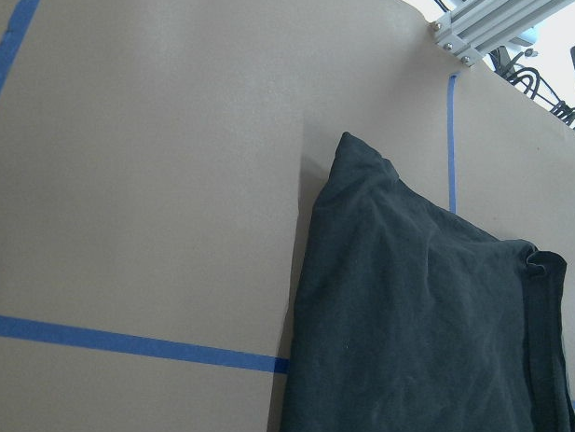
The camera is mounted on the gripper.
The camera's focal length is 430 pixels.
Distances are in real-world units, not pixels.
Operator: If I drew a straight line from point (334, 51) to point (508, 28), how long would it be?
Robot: approximately 21cm
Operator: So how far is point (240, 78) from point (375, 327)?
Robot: approximately 22cm
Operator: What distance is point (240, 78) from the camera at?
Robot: approximately 34cm
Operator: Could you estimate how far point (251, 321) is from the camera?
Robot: approximately 29cm
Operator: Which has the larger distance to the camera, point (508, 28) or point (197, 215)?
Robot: point (508, 28)
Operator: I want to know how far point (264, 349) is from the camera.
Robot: approximately 29cm
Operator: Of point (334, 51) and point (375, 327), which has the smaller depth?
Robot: point (375, 327)
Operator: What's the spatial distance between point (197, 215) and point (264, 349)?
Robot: approximately 10cm
